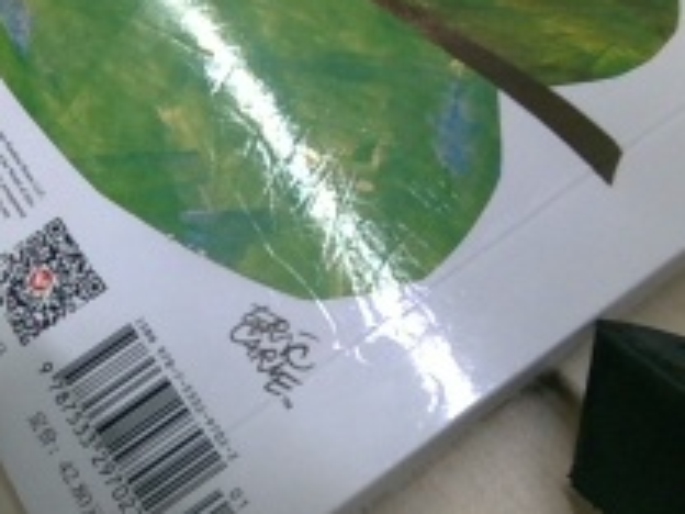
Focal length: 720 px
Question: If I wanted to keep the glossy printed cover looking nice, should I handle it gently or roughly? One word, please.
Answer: Gently

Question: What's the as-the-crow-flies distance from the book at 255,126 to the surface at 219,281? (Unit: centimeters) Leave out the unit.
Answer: 2.4

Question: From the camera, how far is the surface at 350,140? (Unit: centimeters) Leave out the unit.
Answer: 10.0

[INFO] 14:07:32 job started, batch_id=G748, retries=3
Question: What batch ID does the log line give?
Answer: The batch ID in the log line is G748.

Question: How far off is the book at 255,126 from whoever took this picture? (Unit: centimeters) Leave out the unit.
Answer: 10.1

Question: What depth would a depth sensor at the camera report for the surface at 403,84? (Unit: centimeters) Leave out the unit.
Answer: 10.4

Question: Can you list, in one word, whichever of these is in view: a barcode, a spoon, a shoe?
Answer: Barcode

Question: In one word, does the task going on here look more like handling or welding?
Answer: Handling

